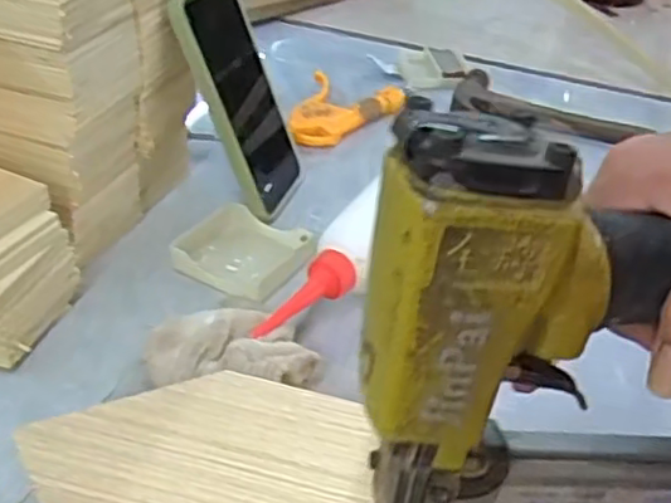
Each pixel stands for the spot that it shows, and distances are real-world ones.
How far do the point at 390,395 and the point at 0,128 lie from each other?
0.356m

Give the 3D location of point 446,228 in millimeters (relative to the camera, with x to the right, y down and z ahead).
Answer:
(28, -6, 202)

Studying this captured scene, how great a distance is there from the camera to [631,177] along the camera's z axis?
0.798 feet

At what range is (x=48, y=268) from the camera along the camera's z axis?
0.468 m

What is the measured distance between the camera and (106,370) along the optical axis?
0.468 meters

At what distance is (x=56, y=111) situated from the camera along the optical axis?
0.462m

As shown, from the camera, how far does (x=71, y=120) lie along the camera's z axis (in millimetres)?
462

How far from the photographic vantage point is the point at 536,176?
0.201m

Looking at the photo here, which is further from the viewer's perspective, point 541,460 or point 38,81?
point 38,81

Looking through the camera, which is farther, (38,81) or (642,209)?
(38,81)

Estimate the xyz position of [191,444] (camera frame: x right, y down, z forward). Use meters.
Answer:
(-0.057, 0.077, 0.318)

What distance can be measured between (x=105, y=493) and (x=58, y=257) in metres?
0.214

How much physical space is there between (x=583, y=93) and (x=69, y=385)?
23.54 inches

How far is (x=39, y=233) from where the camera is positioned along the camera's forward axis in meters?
0.460

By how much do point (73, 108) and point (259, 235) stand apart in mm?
163

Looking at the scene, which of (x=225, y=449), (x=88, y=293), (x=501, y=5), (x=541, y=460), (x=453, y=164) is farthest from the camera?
(x=501, y=5)

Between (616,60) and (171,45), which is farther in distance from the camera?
(616,60)

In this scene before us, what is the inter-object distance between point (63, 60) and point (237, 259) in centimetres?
17.6

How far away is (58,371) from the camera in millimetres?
469

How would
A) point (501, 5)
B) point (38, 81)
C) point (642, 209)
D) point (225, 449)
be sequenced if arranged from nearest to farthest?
point (642, 209), point (225, 449), point (38, 81), point (501, 5)

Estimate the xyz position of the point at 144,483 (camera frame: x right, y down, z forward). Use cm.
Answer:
(-7.3, 8.8, 30.2)

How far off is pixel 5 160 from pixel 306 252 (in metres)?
0.200

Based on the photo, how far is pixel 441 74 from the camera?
79.9 cm
